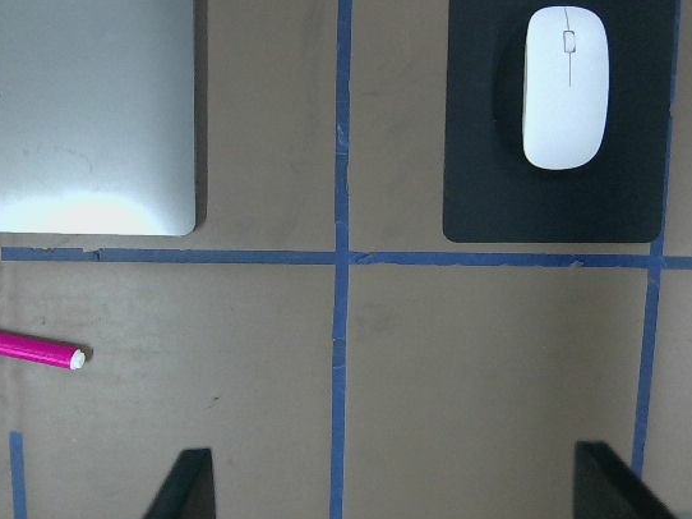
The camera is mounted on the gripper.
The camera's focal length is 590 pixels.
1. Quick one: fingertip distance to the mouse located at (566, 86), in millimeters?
The fingertips are 324 mm from the mouse located at (566, 86).
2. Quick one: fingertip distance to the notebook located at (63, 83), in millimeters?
The fingertips are 370 mm from the notebook located at (63, 83).
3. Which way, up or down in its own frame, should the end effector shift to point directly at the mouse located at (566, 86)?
In the gripper's own frame, the vertical direction toward the mouse located at (566, 86) is up.
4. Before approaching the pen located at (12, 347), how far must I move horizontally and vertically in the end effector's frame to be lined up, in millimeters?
The alignment correction needed for the pen located at (12, 347) in the gripper's own frame is 258 mm to the left and 48 mm down.
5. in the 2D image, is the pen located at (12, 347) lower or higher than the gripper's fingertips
The pen located at (12, 347) is higher in the 2D image.
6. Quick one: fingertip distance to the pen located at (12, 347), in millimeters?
The fingertips are 377 mm from the pen located at (12, 347).
